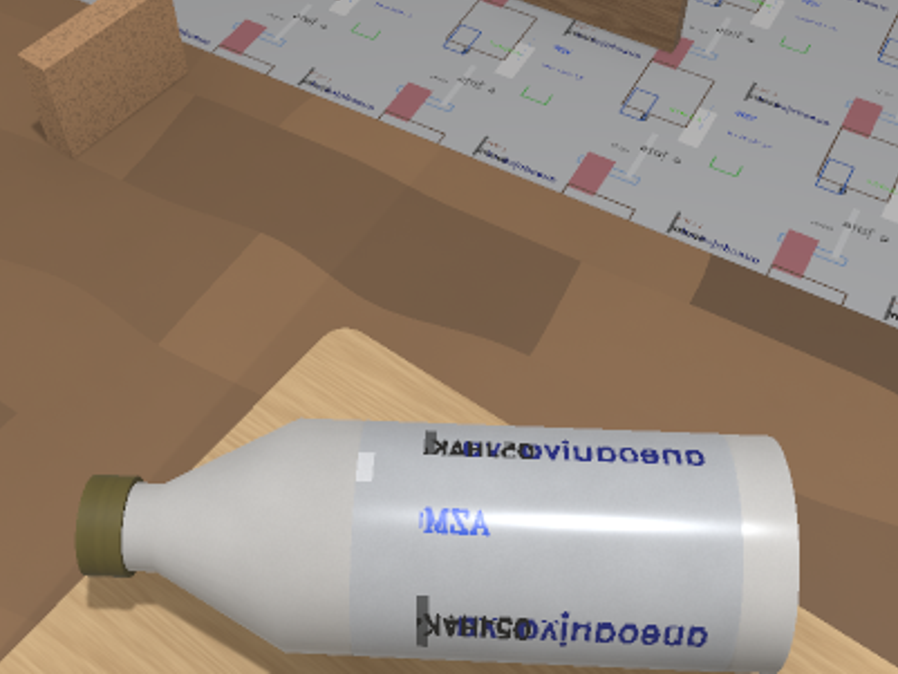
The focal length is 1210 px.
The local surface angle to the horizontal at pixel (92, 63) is 90 degrees.
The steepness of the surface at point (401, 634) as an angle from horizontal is 78 degrees.
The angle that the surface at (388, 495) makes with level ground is 8 degrees.
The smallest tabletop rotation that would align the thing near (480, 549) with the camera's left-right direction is 2 degrees.
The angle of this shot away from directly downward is 36 degrees.
